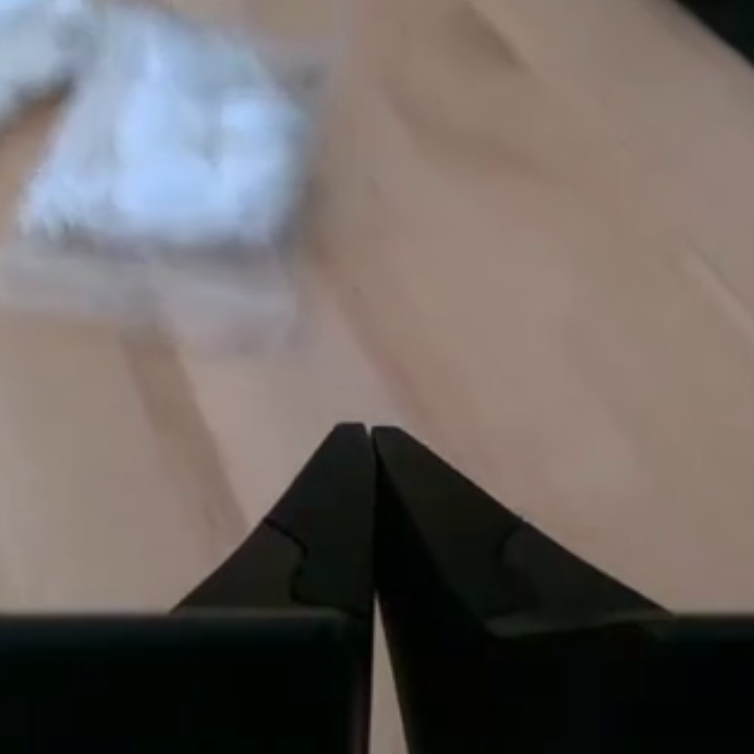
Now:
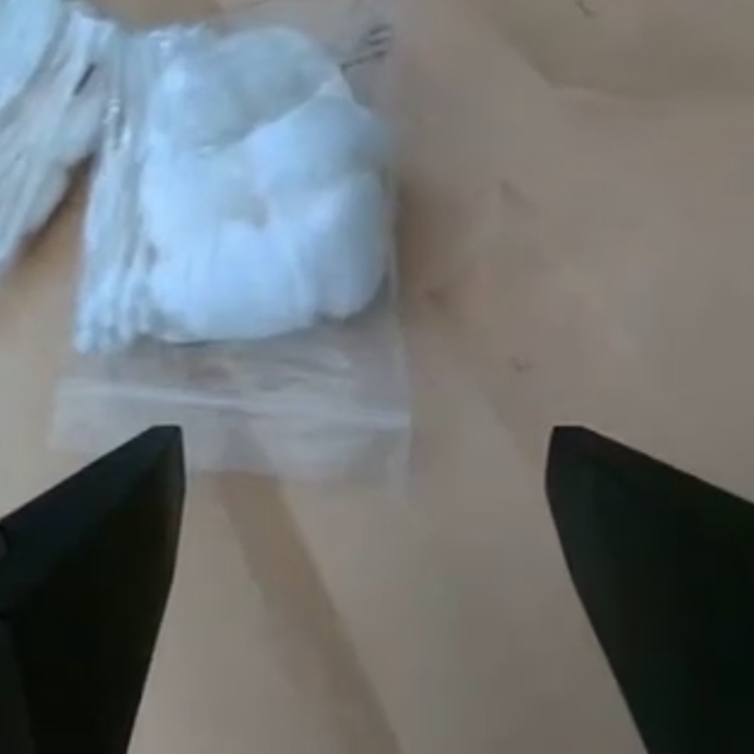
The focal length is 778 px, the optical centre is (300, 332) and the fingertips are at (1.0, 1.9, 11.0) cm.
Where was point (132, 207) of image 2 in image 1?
[108, 130]
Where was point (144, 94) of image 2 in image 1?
[131, 57]
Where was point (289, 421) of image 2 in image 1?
[197, 303]
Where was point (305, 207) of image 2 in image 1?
[252, 157]
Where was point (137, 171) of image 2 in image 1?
[116, 107]
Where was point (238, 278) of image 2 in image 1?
[188, 195]
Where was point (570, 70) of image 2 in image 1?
[425, 127]
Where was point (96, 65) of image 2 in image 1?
[78, 27]
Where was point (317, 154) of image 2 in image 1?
[266, 126]
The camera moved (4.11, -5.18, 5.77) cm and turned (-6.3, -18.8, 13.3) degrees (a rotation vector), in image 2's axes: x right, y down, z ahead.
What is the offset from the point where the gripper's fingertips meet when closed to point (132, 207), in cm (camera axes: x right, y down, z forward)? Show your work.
Same point in image 1: (108, 130)
Lens distortion: small
Corrected for the turn = (108, 130) rotated by (6.3, 18.8, -13.3) degrees = (312, 65)
Disparity in x = 312 - 132 = 180 px
Pixels from centre = 312 - 300 = 12 px
Depth = (focal length · move right - pixels from centre · move ahead) / disparity = (778 · 4.11 - 12 · 5.77) / 180 = (3197.58 - 69.24) / 180 = 3128.34 / 180 = 17.4 cm
Right of the camera = (x - centre x) · depth / focal length = (132 - 300) · 17.4 / 778 = -3.8 cm
Down from the camera = (y - centre y) · depth / focal length = (207 - 332) · 17.4 / 778 = -2.8 cm
From the fingertips = (right, down, depth) - fingertips = (-3.8, -2.8, 17.4) - (1.0, 1.9, 11.0) = (-4.8, -4.7, 6.4) cm
If I closed now, would that point be between the fingertips? no
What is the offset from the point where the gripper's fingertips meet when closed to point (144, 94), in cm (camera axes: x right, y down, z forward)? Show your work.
Same point in image 1: (131, 57)
Lens distortion: small
Corrected for the turn = (131, 57) rotated by (6.3, 18.8, -13.3) degrees = (316, -15)
Disparity in x = 316 - 144 = 172 px
Pixels from centre = 316 - 300 = 16 px
Depth = (focal length · move right - pixels from centre · move ahead) / disparity = (778 · 4.11 - 16 · 5.77) / 172 = (3197.58 - 92.32) / 172 = 3105.26 / 172 = 18.1 cm
Right of the camera = (x - centre x) · depth / focal length = (144 - 300) · 18.1 / 778 = -3.6 cm
Down from the camera = (y - centre y) · depth / focal length = (94 - 332) · 18.1 / 778 = -5.5 cm
From the fingertips = (right, down, depth) - fingertips = (-3.6, -5.5, 18.1) - (1.0, 1.9, 11.0) = (-4.6, -7.4, 7.1) cm
If I closed now, would that point be between the fingertips? no
